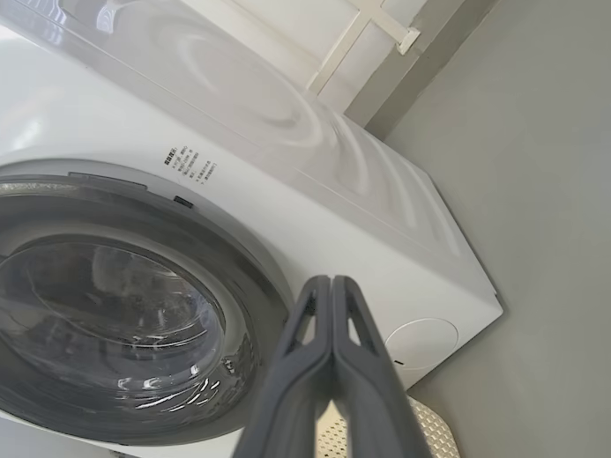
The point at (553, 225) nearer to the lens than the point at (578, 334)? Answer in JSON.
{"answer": false}

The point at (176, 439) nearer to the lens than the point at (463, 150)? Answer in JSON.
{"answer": true}

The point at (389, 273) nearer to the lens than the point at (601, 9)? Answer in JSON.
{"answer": true}

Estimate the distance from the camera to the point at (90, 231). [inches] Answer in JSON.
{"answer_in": 16.8}

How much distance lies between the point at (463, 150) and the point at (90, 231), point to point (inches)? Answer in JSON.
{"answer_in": 29.0}

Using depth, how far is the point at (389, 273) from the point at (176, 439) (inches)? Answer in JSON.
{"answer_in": 16.5}

